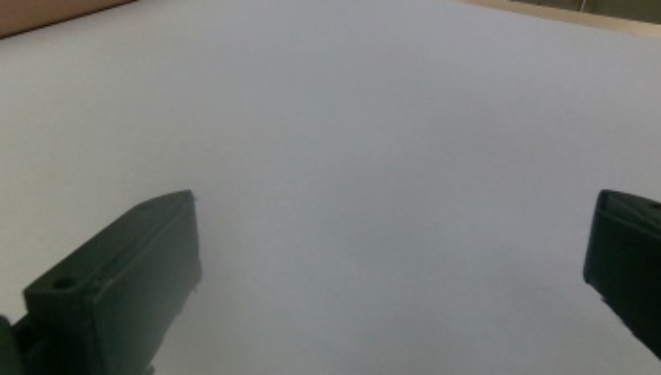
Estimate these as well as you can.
Measured from the camera, the closer of the point at (x=438, y=38) and the point at (x=207, y=207) is the point at (x=207, y=207).
Relative to the camera, the point at (x=2, y=239) sits at a depth of 19.7 centimetres.
A string stretched from the point at (x=438, y=38) to the point at (x=207, y=207) would measure 24.7 centimetres.
